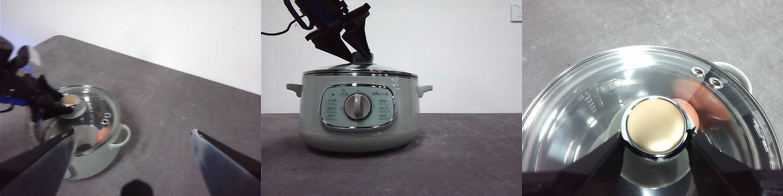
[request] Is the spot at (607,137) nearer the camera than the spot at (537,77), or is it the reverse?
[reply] spot at (607,137)
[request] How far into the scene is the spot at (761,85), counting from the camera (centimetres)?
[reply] 39.5
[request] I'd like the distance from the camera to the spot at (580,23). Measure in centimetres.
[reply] 43.1
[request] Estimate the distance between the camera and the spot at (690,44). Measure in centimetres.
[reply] 43.0
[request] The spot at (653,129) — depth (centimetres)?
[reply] 11.5
